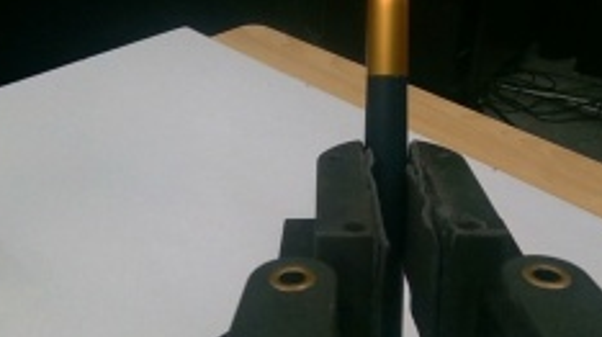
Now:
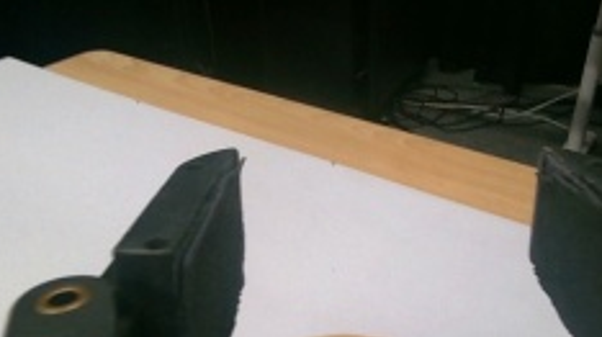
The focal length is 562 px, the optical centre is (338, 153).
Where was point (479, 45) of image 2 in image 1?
[586, 35]
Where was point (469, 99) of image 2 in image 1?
[567, 89]
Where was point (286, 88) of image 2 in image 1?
hidden
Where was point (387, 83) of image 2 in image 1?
[487, 66]
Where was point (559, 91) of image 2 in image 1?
out of view
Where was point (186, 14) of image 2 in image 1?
out of view
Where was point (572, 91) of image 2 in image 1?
out of view
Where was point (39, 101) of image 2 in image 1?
[220, 74]
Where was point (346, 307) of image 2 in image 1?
hidden
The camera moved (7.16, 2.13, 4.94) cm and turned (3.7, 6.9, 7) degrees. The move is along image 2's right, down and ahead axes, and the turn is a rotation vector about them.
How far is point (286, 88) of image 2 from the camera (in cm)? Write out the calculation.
Match in image 1: hidden, so can't triangulate
Estimated depth ≈ 166.7 cm
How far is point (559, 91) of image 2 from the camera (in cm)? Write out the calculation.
Match in image 1: out of view, so can't triangulate
Estimated depth ≈ 201.1 cm
